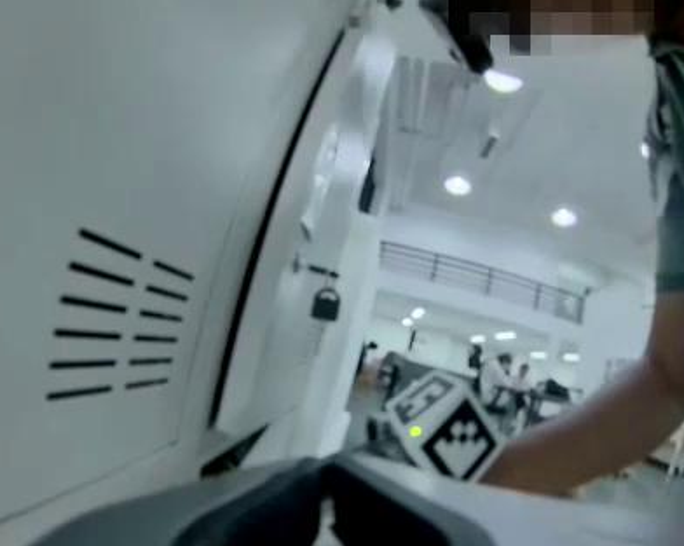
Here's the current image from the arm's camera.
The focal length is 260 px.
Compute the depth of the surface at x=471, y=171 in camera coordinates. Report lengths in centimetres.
543.3 cm.
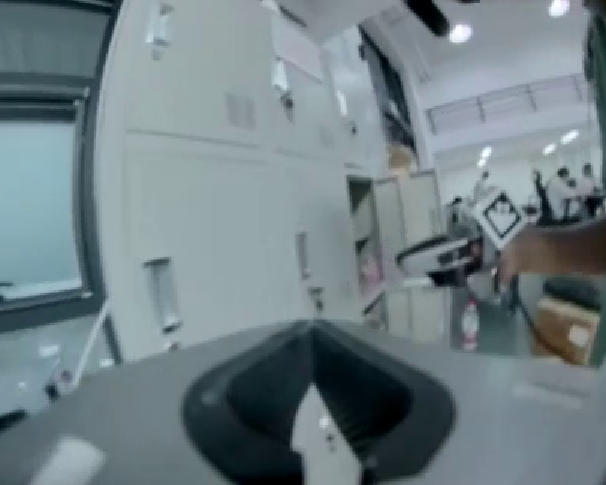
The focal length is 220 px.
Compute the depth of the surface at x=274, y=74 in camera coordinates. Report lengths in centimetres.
44.4 cm.
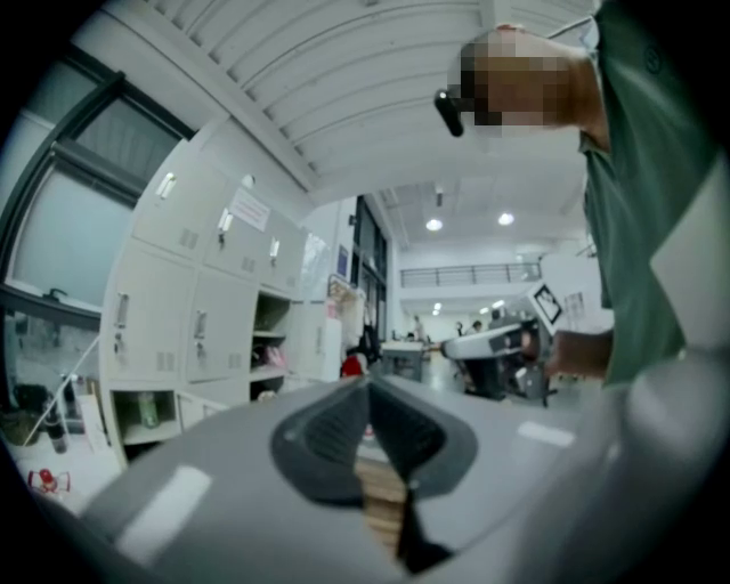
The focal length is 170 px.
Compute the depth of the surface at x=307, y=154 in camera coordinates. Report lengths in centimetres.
145.2 cm.
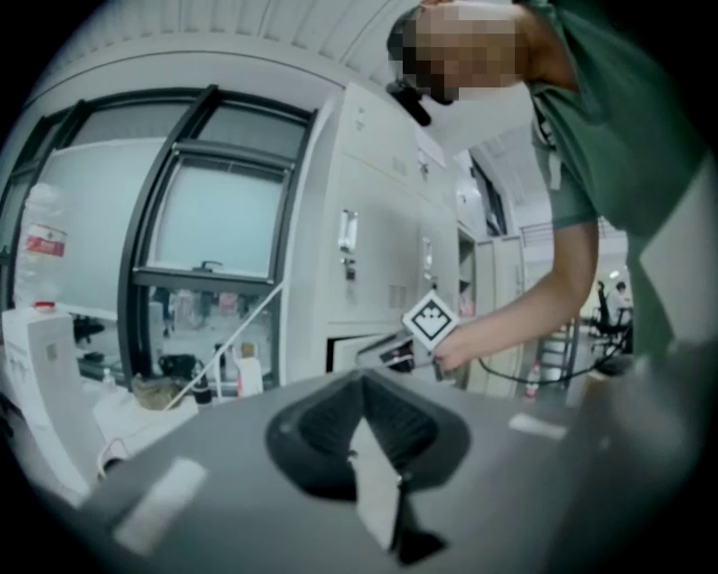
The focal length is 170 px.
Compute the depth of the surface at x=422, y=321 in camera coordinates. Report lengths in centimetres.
25.2 cm.
